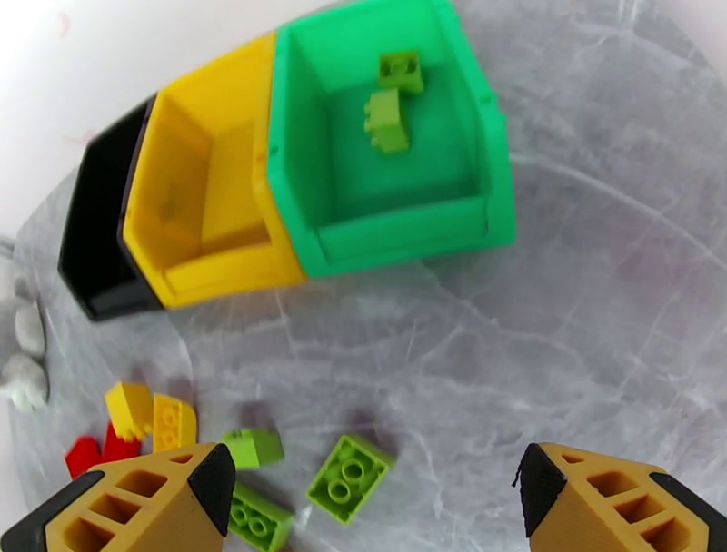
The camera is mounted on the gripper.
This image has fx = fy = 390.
If the image were rotated 180 degrees, which side of the small green cube near (384,123) would the pinched green brick near (255,447) be on, left or right?
Right
Compared with the small green cube near (384,123), which side edge of the frame is the pinched green brick near (255,447) closer to, left or right?
Left
If a level laser beam moves upward across the image from its bottom, which of the pinched green brick near (255,447) or the small green cube near (384,123) does it cross first?
The pinched green brick
